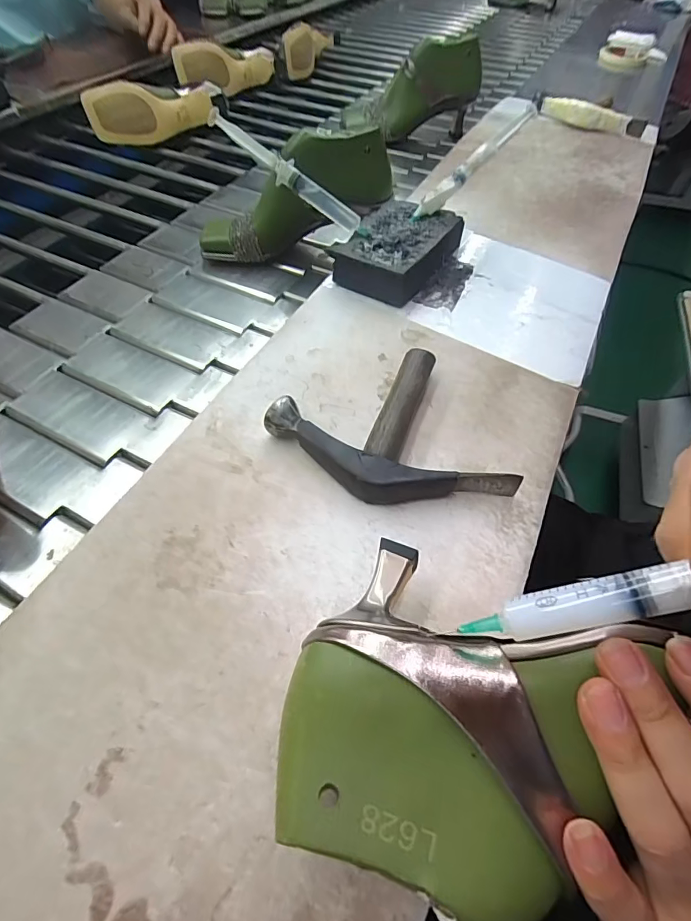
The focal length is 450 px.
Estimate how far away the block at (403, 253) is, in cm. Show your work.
Edge pixels: (352, 292), (446, 210)
Physical size ≈ 12.3 cm
Size in pixels = √((446 - 352)² + (292 - 210)²) = 125 px
Depth = focal length · physical size / size in pixels = 450 · 12.3 / 125 = 44.3 cm
